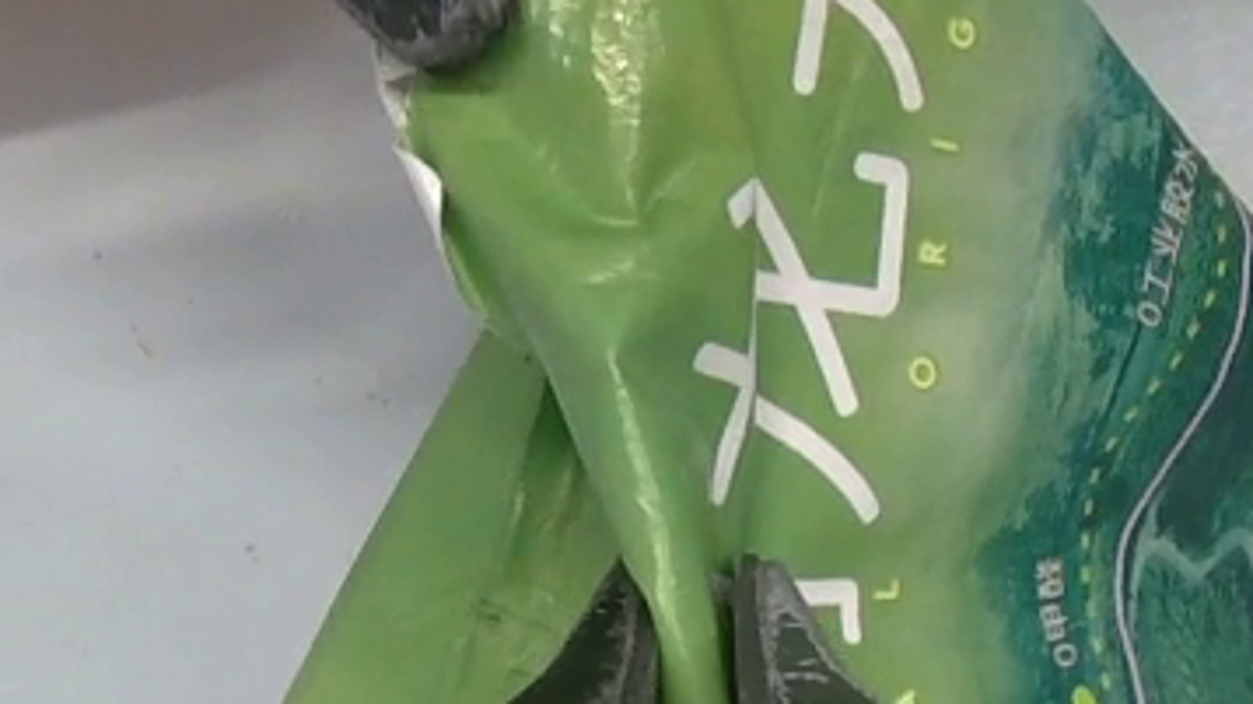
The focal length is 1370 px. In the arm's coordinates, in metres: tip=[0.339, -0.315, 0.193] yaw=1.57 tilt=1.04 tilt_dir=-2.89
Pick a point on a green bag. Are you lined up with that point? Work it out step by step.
Green bag: at (862, 281)
Spot straight below the gripper: (698, 562)
Error right in the image ≈ 0.010 m
Error up in the image ≈ 0.035 m
Image right, in the arm's axes = (cos(yaw), sin(yaw)) = (cos(1.57), sin(1.57)) = (0.001, 1.000)
Image up, in the arm's axes = (-sin(yaw), cos(yaw)) = (-1.000, 0.001)
Move = error right × image right + error up × image up = 0.010 × (0.001, 1.000) + 0.035 × (-1.000, 0.001) = (-0.035, 0.010) m
New position = tip + move = (0.339, -0.315) + (-0.035, 0.010) = (0.304, -0.305) m
Length of the move = √((-0.035)² + 0.010²) = 0.036 m
Lined up (within 0.02 m)? 0.036 ≥ 0.02, so no
